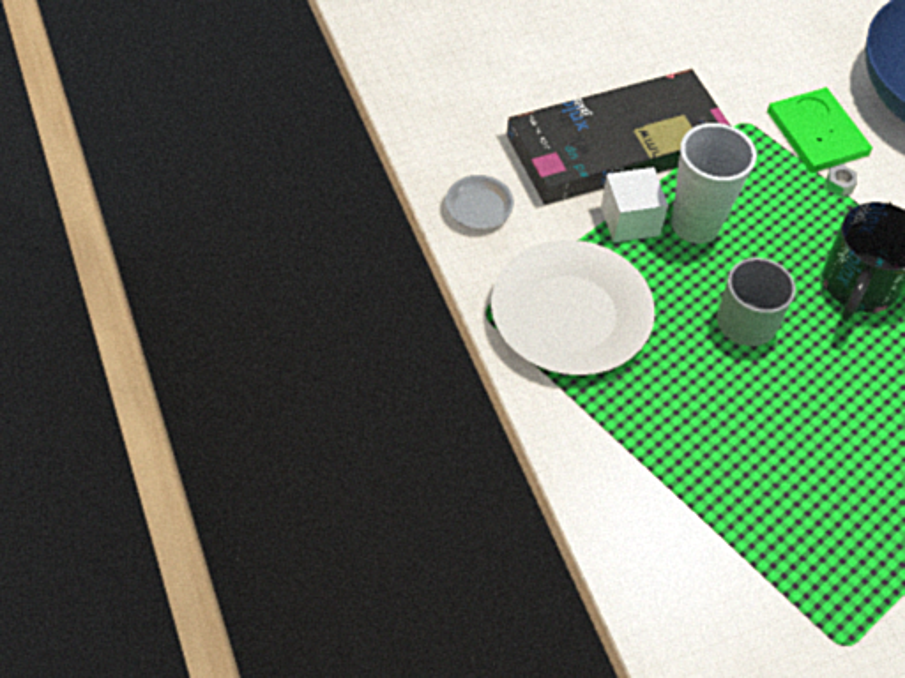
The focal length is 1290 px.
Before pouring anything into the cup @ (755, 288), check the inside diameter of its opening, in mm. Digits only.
53
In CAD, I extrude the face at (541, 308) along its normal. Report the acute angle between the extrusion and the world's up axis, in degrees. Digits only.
0
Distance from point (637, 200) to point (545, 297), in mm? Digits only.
122
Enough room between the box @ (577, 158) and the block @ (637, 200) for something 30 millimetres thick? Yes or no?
no
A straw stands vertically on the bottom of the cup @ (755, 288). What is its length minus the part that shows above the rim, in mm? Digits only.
51
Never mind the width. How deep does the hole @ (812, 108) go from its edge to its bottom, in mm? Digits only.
5
